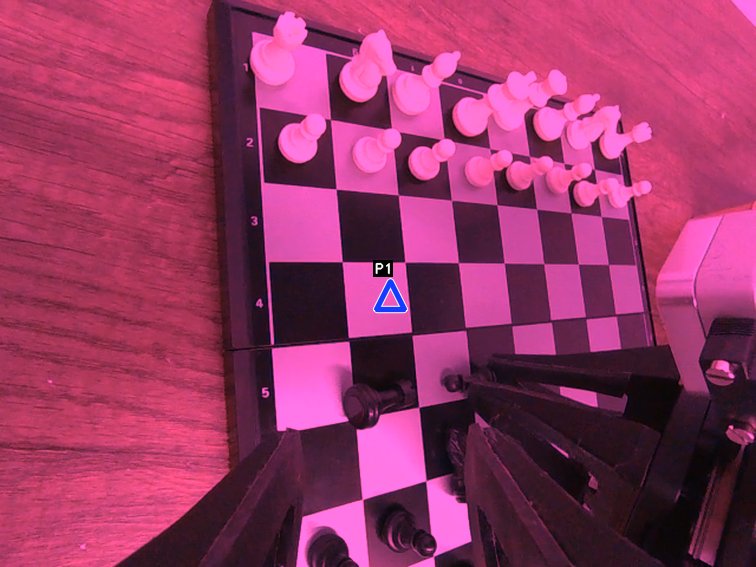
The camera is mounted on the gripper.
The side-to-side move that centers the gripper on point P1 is 0.3 cm to the right.
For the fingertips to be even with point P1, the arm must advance 11.2 cm.
